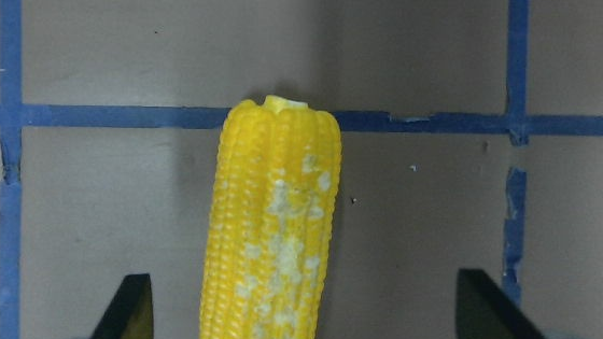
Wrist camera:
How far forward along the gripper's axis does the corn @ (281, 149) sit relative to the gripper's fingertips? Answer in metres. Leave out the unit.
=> 0.023
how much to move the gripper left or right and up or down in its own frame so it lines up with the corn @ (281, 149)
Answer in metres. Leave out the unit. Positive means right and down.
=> -0.005, -0.040
